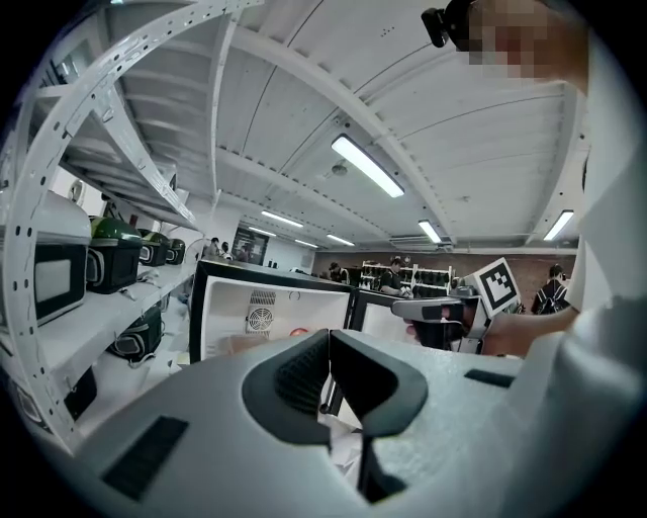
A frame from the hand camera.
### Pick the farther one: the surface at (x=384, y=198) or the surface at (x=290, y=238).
the surface at (x=290, y=238)

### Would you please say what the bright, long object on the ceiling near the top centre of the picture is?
It is a ceiling light.

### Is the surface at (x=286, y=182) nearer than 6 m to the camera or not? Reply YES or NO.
YES

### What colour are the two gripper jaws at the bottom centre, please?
Black.

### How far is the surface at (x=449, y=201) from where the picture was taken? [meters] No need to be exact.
~2.2 m

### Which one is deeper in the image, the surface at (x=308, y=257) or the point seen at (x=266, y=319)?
the surface at (x=308, y=257)

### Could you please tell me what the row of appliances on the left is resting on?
The appliances are resting on a white shelf.

